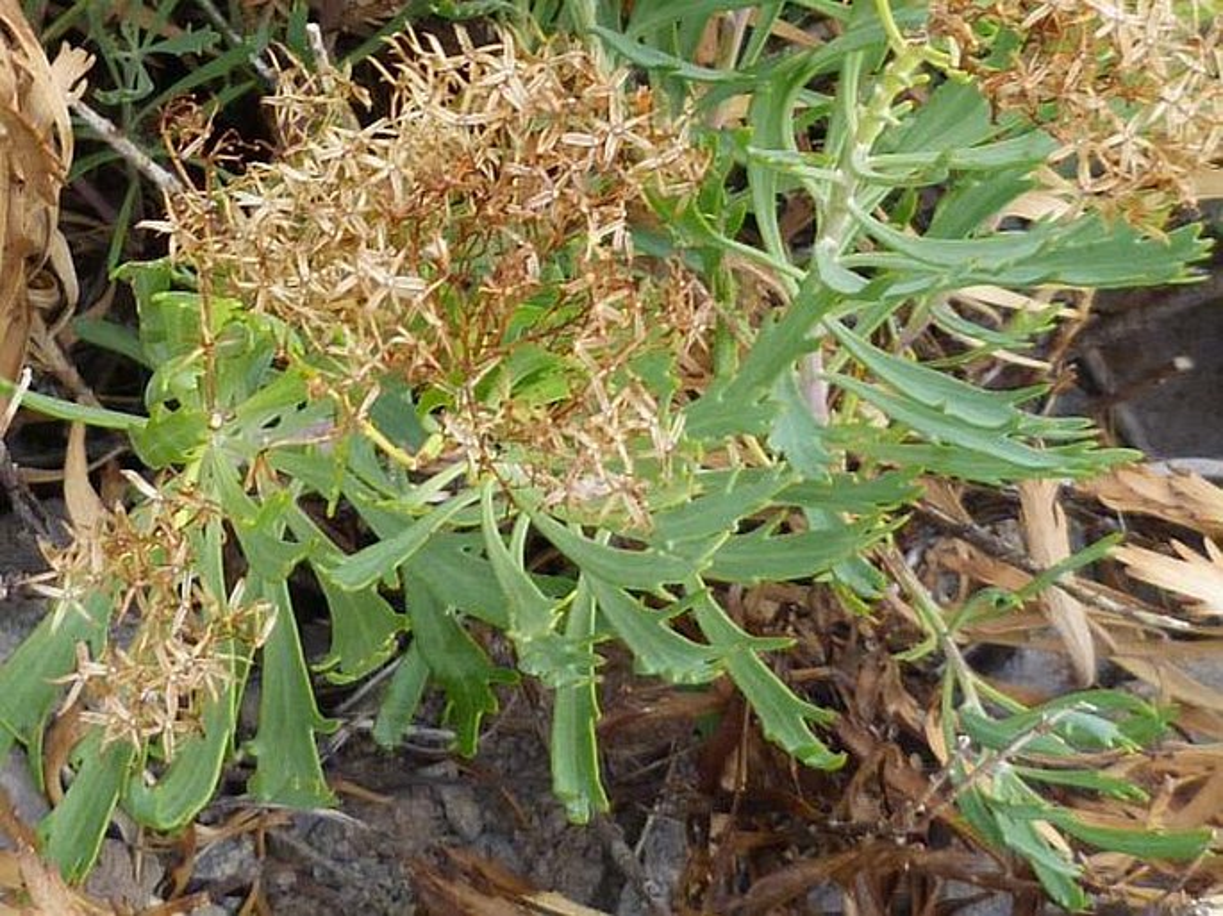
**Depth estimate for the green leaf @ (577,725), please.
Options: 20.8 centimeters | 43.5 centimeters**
43.5 centimeters

